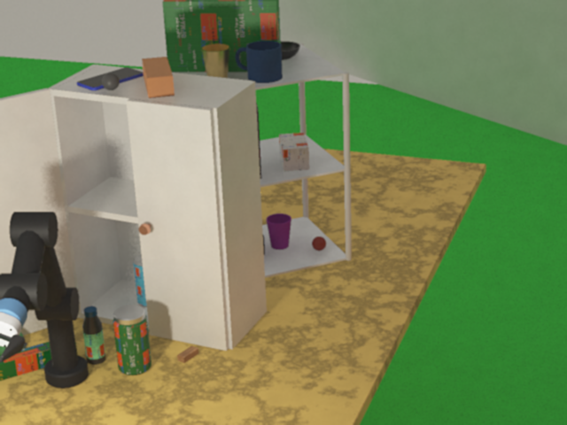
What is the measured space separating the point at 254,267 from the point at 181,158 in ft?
1.228

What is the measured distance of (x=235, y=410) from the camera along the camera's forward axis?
8.126 feet

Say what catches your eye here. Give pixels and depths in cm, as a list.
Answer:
- cup (216, 59): 283.6 cm
- bottle (93, 336): 263.6 cm

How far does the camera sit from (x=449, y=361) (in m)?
4.224

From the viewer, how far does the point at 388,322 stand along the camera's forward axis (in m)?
2.791

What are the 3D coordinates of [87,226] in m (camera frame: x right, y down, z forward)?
(-0.484, 0.034, 2.831)

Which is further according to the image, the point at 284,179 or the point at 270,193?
the point at 270,193

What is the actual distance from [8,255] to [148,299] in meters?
0.344

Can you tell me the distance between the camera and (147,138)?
2545 mm

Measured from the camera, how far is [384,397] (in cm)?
402.6

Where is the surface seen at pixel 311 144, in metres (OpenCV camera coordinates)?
(0.077, -0.187, 3.161)

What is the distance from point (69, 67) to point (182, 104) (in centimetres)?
544.0

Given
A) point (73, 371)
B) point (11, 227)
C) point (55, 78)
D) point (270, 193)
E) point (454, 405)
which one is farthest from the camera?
point (55, 78)

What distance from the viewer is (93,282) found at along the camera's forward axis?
2.894m

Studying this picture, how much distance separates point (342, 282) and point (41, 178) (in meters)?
0.825

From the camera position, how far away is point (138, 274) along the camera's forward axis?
9.318 feet

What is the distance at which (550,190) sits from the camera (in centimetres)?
559.1

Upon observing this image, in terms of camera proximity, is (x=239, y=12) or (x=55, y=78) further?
(x=55, y=78)
